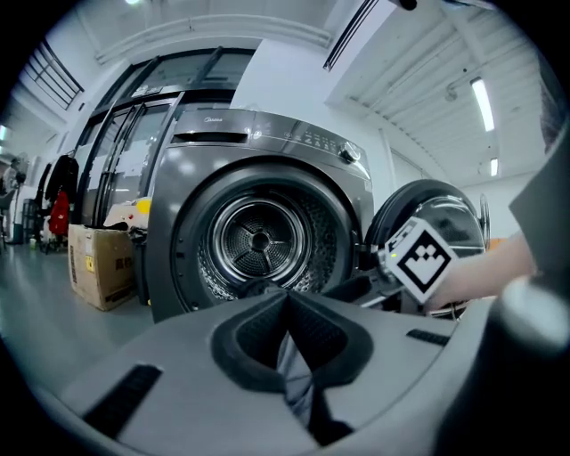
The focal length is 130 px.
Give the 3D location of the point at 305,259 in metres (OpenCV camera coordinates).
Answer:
(0.115, 0.191, 0.754)

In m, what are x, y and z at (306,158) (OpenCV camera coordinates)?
(0.053, -0.166, 0.302)

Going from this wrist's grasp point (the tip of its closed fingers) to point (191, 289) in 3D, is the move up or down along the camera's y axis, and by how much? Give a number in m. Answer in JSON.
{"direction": "down", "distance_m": 0.083}

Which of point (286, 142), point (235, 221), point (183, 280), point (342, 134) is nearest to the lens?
point (183, 280)

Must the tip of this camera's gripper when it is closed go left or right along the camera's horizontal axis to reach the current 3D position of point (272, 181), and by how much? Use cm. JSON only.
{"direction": "left", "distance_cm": 3.6}

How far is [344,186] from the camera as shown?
1.102ft

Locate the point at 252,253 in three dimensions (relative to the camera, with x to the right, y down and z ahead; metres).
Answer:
(-0.182, 0.151, 0.733)

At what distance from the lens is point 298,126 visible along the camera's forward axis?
0.306 metres

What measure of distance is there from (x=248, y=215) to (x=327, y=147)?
1.780 ft

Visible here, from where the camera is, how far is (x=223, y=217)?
2.218 ft

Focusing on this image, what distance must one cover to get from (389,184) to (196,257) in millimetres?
2314

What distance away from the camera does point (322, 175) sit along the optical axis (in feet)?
1.054

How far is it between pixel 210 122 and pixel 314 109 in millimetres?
1768

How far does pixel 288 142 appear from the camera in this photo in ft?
0.957

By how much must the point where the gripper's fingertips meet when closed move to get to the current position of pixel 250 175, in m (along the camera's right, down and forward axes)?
(-0.084, -0.166, 0.172)

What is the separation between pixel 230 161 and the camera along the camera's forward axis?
0.255 metres

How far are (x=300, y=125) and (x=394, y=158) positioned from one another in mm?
2740

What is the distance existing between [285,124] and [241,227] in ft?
1.842

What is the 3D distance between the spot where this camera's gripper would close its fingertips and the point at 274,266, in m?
0.681

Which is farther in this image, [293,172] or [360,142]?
[360,142]

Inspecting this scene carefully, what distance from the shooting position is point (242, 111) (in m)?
0.272

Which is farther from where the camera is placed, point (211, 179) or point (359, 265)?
point (359, 265)

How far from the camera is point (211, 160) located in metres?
0.246

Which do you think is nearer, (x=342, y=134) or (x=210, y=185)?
(x=210, y=185)

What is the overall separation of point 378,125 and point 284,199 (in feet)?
7.784

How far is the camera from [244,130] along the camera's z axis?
0.268 metres

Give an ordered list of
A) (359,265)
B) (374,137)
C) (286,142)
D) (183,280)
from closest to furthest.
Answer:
(183,280) → (286,142) → (359,265) → (374,137)
